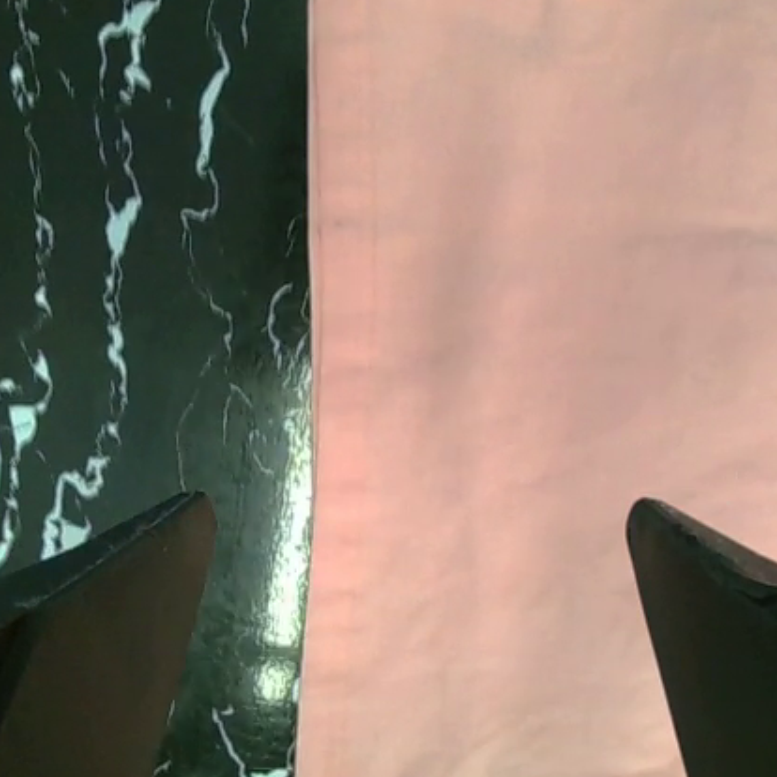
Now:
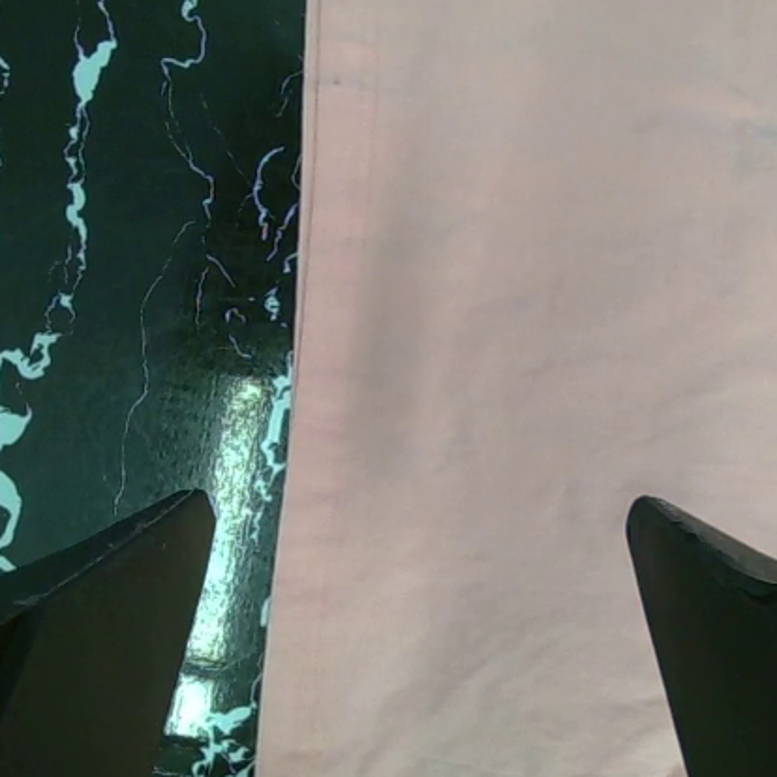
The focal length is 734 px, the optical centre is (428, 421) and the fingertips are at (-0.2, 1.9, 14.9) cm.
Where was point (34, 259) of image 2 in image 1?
[84, 394]
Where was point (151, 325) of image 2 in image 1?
[185, 448]
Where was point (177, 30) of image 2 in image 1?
[193, 184]
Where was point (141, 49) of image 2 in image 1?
[163, 204]
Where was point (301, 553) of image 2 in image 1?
[325, 640]
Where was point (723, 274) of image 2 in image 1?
[720, 383]
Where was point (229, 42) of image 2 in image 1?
[239, 192]
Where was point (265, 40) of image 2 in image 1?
[271, 189]
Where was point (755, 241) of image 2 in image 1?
[752, 348]
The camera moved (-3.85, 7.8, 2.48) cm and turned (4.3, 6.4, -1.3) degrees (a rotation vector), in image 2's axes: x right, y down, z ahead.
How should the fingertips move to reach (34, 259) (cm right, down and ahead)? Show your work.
Same point in image 1: (84, 394)
Lens distortion: small
Without the rotation = (84, 394) rotated by (-4.3, -6.4, 1.3) degrees = (-22, 440)
Parallax in y = 440 - 259 = 181 px
Pixels from centre = 440 - 421 = 19 px
Depth = (focal length * move down - pixels from centre * move ahead) / parallax = (734 * 7.8 - 19 * 2.48) / 181 = (5725.2 - 47.12) / 181 = 5678.08 / 181 = 31.4 cm
Right of the camera ≈ -17.1 cm
Down from the camera ≈ -7.0 cm
From the fingertips = (right, down, depth) - fingertips = (-17.1, -7.0, 31.4) - (-0.2, 1.9, 14.9) = (-16.9, -8.9, 16.5) cm
Between the fingers? no
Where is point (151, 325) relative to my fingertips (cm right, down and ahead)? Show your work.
Same point in image 1: (185, 448)
Lens distortion: small
Without the rotation = (185, 448) rotated by (-4.3, -6.4, 1.3) degrees = (87, 499)
Parallax in y = 499 - 325 = 174 px
Pixels from centre = 499 - 421 = 78 px
Depth = (focal length * move down - pixels from centre * move ahead) / parallax = (734 * 7.8 - 78 * 2.48) / 174 = (5725.2 - 193.44) / 174 = 5531.76 / 174 = 31.8 cm
Right of the camera = (x - centre x) * depth / focal length = (151 - 428) * 31.8 / 734 = -12.0 cm
Down from the camera = (y - centre y) * depth / focal length = (325 - 421) * 31.8 / 734 = -4.2 cm
From the fingertips = (right, down, depth) - fingertips = (-12.0, -4.2, 31.8) - (-0.2, 1.9, 14.9) = (-11.8, -6.1, 16.9) cm
Between the fingers? no
